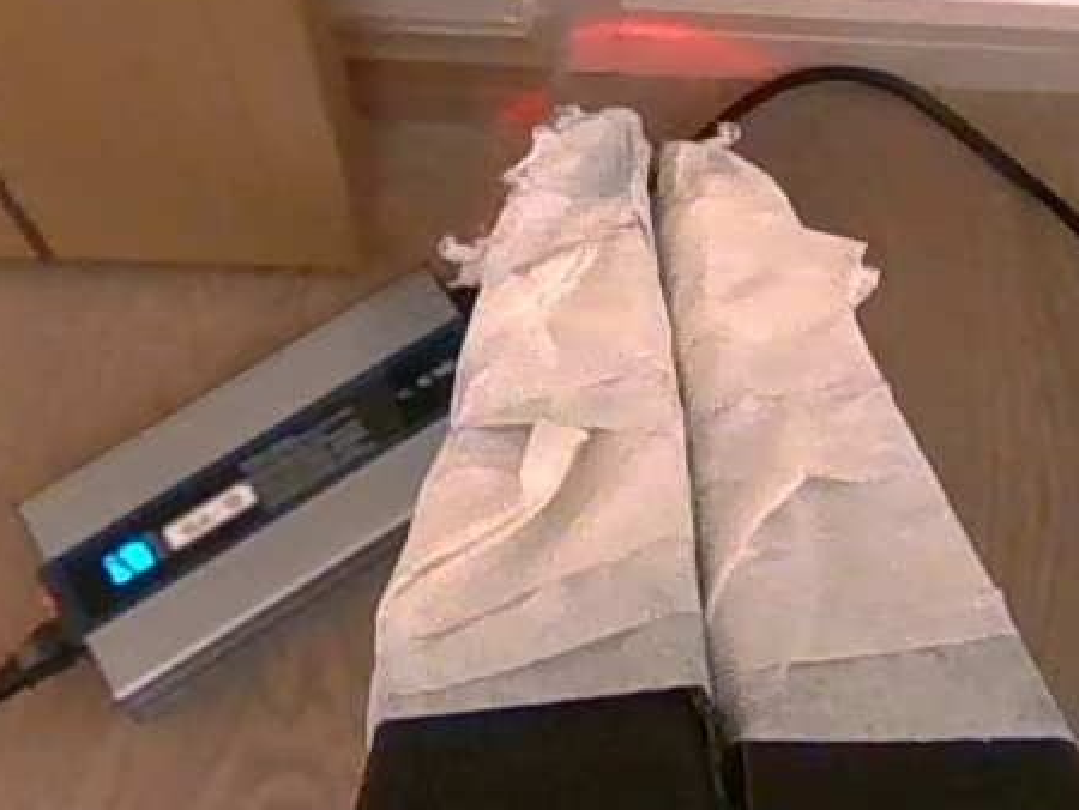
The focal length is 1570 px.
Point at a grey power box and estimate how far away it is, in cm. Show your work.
Pixel: (255, 494)
Opposite edges: (218, 386), (332, 577)
Apparent size = √((332 − 218)² + (577 − 386)²) = 222 px
Physical size ≈ 10.3 cm
Distance from the camera = focal length × physical size / apparent size = 1570 × 10.3 / 222 = 72.8 cm
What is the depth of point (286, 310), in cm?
79.3
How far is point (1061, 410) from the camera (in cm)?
76.0
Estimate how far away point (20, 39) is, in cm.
59.9
